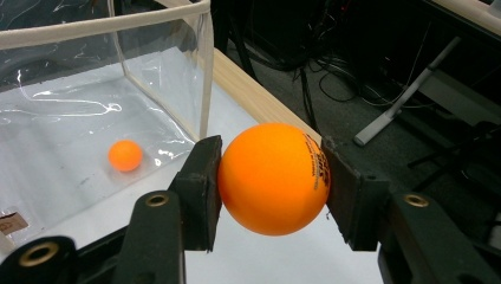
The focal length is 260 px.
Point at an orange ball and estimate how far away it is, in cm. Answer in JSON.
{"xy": [125, 153], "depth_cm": 31.8}
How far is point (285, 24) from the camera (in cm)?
149.5
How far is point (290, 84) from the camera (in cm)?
159.8
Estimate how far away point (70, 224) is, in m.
0.287
